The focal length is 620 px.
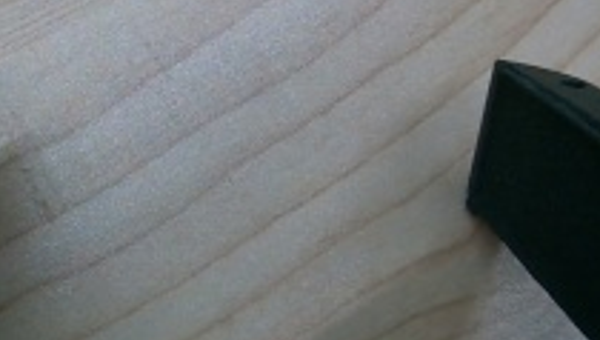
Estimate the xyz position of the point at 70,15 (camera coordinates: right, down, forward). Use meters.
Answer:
(-0.042, -0.029, 0.108)

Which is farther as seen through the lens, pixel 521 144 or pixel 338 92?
pixel 338 92

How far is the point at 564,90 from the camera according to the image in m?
0.085

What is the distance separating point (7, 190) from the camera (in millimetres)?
96

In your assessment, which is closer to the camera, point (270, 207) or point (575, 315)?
point (575, 315)

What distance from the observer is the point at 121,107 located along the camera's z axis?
104 mm

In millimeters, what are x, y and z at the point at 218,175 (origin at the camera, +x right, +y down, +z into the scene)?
(-14, 1, 104)

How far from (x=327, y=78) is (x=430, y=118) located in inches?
0.76

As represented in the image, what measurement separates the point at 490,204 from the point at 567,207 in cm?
2.3

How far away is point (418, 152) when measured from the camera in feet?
0.368

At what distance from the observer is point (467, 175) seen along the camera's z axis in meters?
0.112

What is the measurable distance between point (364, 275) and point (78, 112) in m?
0.055

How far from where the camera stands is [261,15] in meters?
0.115

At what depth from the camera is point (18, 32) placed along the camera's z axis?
10.5 centimetres

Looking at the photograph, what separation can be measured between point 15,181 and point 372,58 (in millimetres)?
67

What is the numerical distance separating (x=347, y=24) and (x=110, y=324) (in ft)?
0.223

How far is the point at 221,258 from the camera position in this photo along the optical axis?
0.326ft

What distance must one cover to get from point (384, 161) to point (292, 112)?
0.018 metres

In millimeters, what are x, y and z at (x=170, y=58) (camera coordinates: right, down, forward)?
(-23, -20, 109)

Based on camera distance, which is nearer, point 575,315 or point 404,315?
point 575,315

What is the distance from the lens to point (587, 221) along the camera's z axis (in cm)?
7.9
